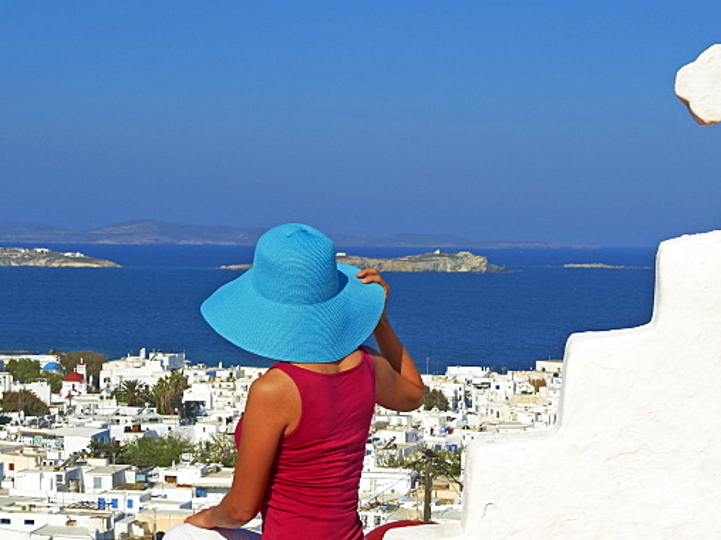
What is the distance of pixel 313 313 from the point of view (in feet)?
8.47

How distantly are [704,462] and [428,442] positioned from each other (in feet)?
128

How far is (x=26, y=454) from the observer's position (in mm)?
40624

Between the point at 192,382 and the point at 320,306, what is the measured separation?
6132 centimetres

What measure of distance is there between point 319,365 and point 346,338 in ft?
0.25

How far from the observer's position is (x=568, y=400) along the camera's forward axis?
8.54ft

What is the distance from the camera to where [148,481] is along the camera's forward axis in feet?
117

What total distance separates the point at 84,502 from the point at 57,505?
71 centimetres

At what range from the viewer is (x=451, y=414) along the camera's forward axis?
48806 millimetres

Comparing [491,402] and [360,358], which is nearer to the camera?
[360,358]

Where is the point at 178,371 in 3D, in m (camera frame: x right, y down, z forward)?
(-9.10, 5.11, 65.22)

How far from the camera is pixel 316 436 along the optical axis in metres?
2.54

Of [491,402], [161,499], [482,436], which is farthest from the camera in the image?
[491,402]

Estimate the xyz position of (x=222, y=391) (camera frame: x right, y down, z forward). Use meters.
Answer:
(-6.33, 5.60, 59.79)

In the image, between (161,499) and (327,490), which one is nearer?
(327,490)

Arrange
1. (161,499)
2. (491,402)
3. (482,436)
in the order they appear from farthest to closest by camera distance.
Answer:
(491,402) > (161,499) > (482,436)

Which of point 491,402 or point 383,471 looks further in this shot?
point 491,402

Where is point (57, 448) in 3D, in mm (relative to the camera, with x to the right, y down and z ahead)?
(-9974, 5888, 42893)

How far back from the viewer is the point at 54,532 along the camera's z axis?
87.0 ft

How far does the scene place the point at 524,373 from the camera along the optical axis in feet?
213

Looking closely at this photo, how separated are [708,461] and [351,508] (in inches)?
28.8

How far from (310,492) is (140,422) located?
47506mm

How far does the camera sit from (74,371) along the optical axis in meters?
69.8
